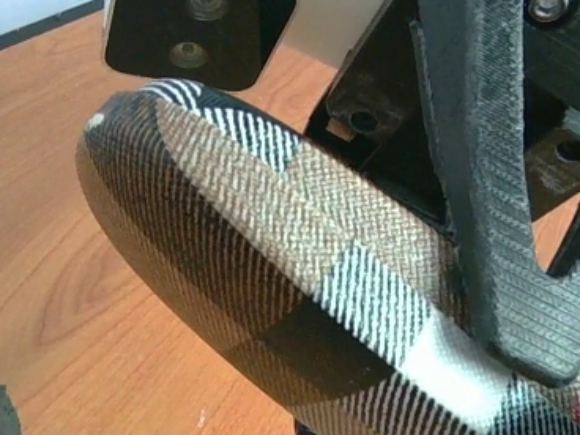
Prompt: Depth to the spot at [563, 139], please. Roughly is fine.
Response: 142 millimetres.

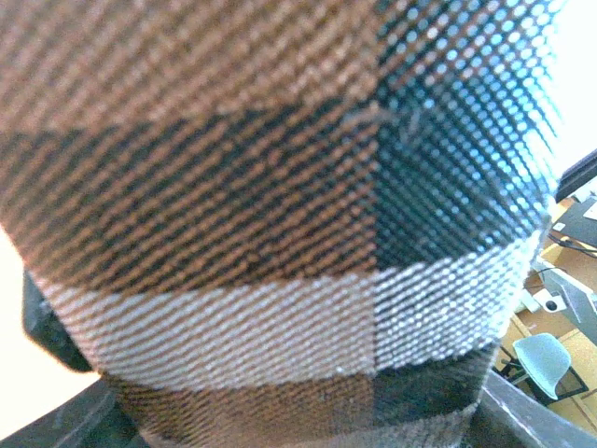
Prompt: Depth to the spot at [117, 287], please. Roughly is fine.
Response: 50 millimetres.

